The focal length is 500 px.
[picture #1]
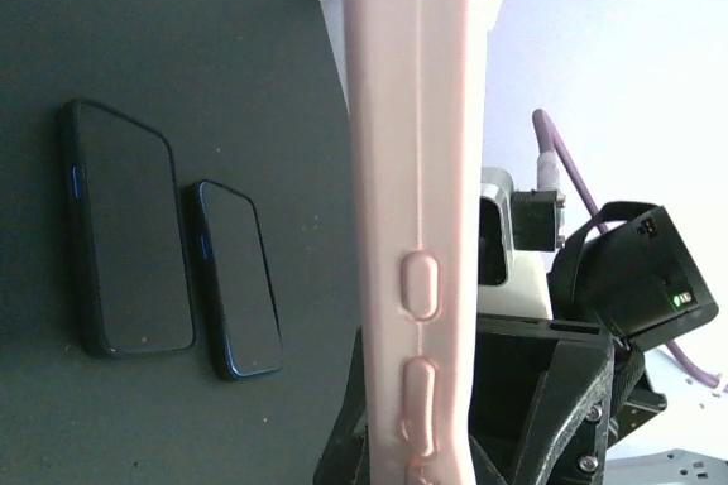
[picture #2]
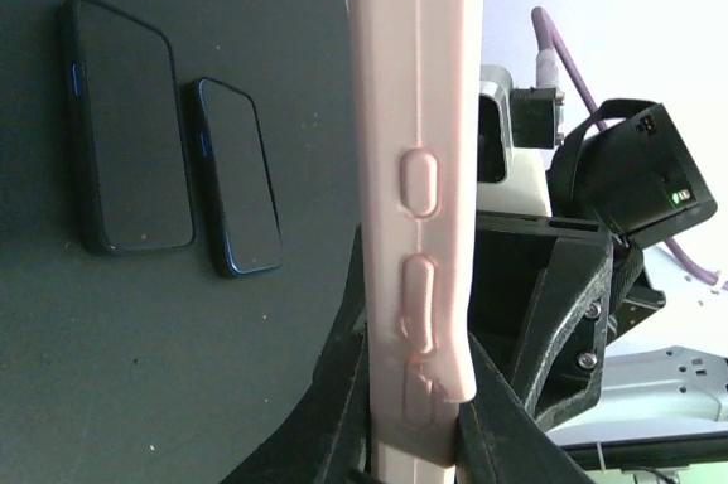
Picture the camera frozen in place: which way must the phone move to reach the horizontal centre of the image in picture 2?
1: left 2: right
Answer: 2
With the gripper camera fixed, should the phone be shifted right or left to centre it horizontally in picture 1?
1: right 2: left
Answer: 1
